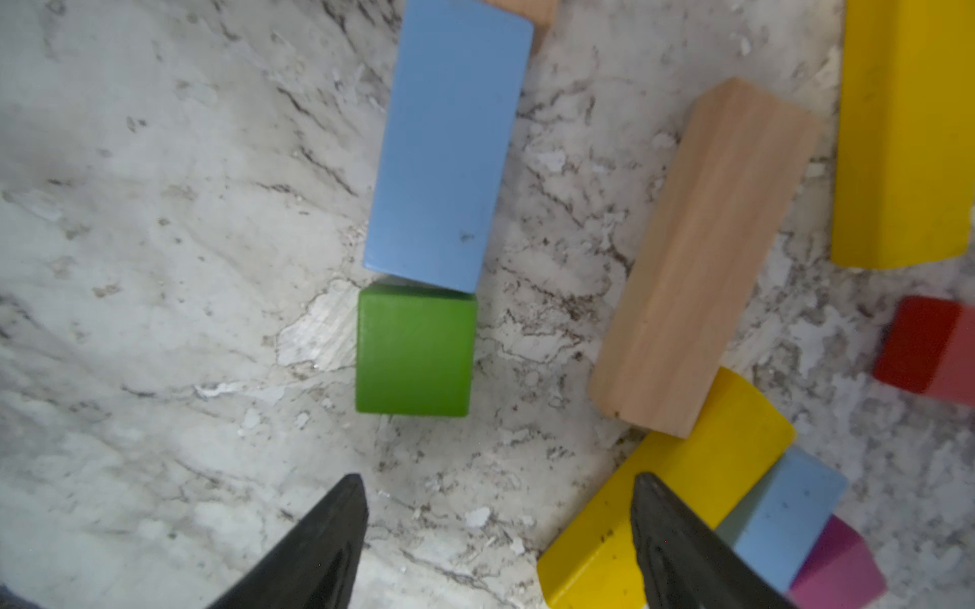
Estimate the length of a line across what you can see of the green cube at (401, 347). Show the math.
Actual size ~ 2.9 cm
Opposite edges: (356, 345), (473, 351)
Size in pixels = sqrt((473 - 356)**2 + (351 - 345)**2) = 117 px
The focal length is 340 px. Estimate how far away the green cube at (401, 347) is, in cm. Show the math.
Distance from the camera = focal length * actual size / size in pixels = 340 * 2.9 / 117 = 8.4 cm
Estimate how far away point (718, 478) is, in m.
0.11
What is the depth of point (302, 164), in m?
0.09
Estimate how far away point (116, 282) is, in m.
0.09
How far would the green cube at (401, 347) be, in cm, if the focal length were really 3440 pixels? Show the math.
Distance from the camera = focal length * actual size / size in pixels = 3440 * 2.9 / 117 = 85.3 cm
